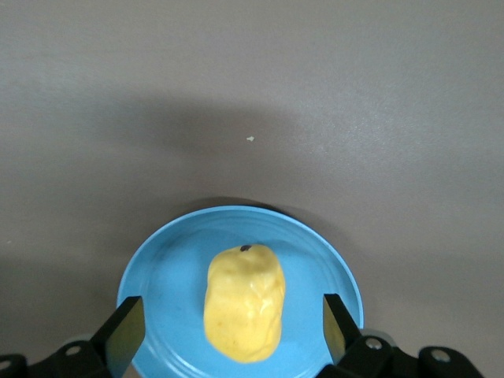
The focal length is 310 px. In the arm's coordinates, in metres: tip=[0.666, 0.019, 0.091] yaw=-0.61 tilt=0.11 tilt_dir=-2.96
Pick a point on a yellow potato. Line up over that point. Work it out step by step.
Yellow potato: pixel (245, 302)
Spot straight below the gripper: (245, 253)
Offset right in the image ≈ 0.001 m
Offset up in the image ≈ -0.029 m
Image right, in the arm's axes = (cos(yaw), sin(yaw)) = (cos(-0.61), sin(-0.61)) = (0.820, -0.573)
Image up, in the arm's axes = (-sin(yaw), cos(yaw)) = (0.573, 0.820)
Move = offset right × image right + offset up × image up = 0.001 × (0.820, -0.573) + (-0.029) × (0.573, 0.820) = (-0.016, -0.024) m
New position = tip + move = (0.666, 0.019) + (-0.016, -0.024) = (0.650, -0.005) m
Length of the move = √((-0.016)² + (-0.024)²) = 0.029 m
Already lined up (within 0.02 m)? 0.029 ≥ 0.02, so no
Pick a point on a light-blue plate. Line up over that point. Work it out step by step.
Light-blue plate: pixel (166, 268)
Spot straight below the gripper: (245, 253)
Offset right in the image ≈ -0.070 m
Offset up in the image ≈ -0.025 m
Image right, in the arm's axes = (cos(yaw), sin(yaw)) = (cos(-0.61), sin(-0.61)) = (0.820, -0.573)
Image up, in the arm's axes = (-sin(yaw), cos(yaw)) = (0.573, 0.820)
Move = offset right × image right + offset up × image up = -0.070 × (0.820, -0.573) + (-0.025) × (0.573, 0.820) = (-0.072, 0.020) m
New position = tip + move = (0.666, 0.019) + (-0.072, 0.020) = (0.594, 0.039) m
Length of the move = √((-0.072)² + 0.020²) = 0.075 m
Already lined up (within 0.02 m)? 0.075 ≥ 0.02, so no
